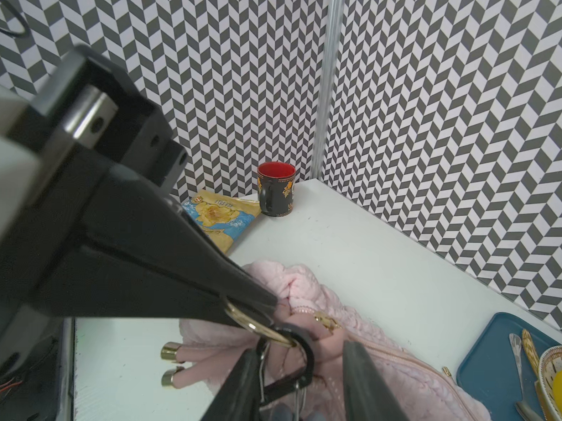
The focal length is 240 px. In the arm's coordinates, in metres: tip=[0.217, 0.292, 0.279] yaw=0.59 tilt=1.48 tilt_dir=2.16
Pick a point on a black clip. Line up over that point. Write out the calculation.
Black clip: at (307, 358)
Spot straight below the gripper: (285, 384)
Error right in the image ≈ 0.011 m
Error up in the image ≈ 0.009 m
Image right, in the arm's axes = (cos(yaw), sin(yaw)) = (cos(0.59), sin(0.59)) = (0.831, 0.556)
Image up, in the arm's axes = (-sin(yaw), cos(yaw)) = (-0.556, 0.831)
Move = error right × image right + error up × image up = 0.011 × (0.831, 0.556) + 0.009 × (-0.556, 0.831) = (0.004, 0.014) m
Target = tip + move = (0.217, 0.292) + (0.004, 0.014) = (0.221, 0.306) m
Length of the move = √(0.004² + 0.014²) = 0.015 m
Already lined up (within 0.02 m)? 0.015 < 0.02, so yes
